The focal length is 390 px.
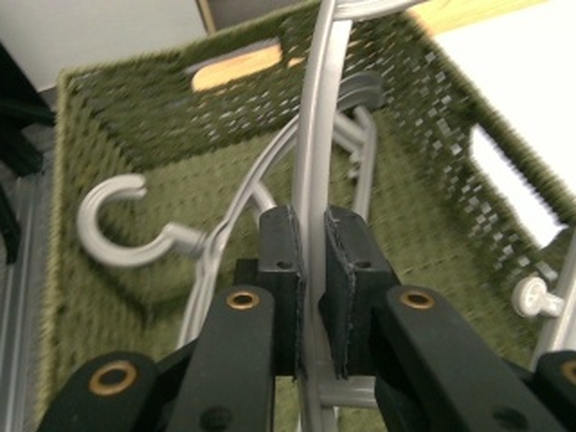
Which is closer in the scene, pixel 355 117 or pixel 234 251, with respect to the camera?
pixel 234 251

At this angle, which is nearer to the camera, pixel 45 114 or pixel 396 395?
pixel 396 395

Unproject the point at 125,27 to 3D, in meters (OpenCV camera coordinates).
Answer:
(-0.540, -0.623, 1.260)

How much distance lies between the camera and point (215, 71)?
1.227ft

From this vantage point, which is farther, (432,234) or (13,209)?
(13,209)

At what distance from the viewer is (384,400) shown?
2.94 inches

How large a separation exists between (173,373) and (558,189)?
7.60 inches

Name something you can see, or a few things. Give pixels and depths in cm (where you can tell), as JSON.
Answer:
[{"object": "grey hanger", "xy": [319, 116]}, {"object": "basket", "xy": [157, 116], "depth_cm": 33.5}]

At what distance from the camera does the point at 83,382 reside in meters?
0.055

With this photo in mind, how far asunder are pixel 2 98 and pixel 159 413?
1317 millimetres

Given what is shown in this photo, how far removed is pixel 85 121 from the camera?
293mm

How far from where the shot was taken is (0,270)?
1049 mm

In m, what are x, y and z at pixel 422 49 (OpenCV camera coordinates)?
(0.090, -0.113, 0.267)

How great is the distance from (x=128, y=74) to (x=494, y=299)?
31.7 centimetres

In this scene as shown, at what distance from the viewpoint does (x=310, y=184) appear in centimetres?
10.9

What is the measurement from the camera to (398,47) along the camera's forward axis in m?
0.302

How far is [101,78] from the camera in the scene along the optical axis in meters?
0.296

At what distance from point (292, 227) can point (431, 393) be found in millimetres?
52
